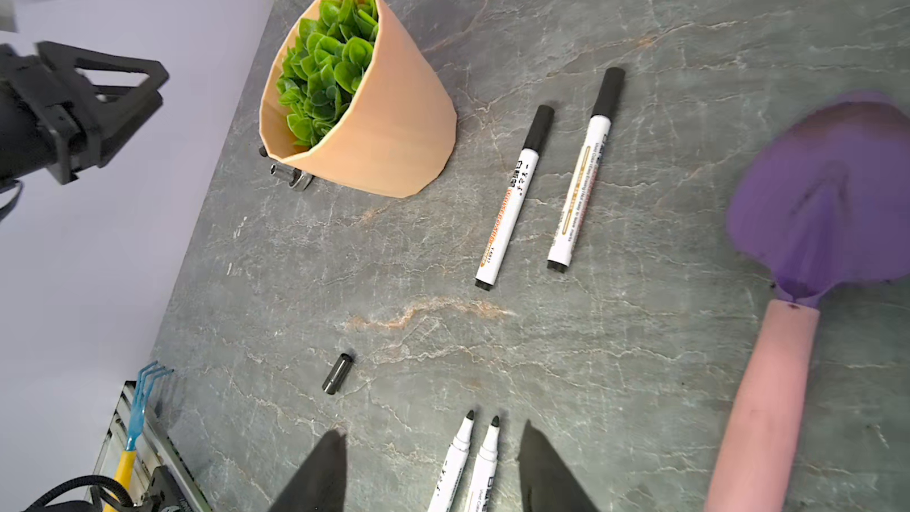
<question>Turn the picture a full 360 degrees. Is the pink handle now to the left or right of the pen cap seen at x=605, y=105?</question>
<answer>right</answer>
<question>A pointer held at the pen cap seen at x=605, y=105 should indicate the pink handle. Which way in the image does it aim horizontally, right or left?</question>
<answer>right</answer>
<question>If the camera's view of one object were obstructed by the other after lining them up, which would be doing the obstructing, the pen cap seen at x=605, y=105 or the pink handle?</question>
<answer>the pink handle</answer>
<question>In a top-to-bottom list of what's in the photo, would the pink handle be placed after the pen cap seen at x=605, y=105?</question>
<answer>yes</answer>
